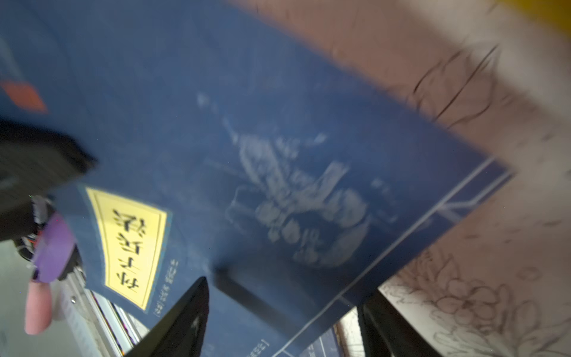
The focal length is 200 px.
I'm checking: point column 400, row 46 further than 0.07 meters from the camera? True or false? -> True
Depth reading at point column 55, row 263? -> 0.262 meters
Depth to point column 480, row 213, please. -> 0.094 meters
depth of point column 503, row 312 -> 0.093 meters
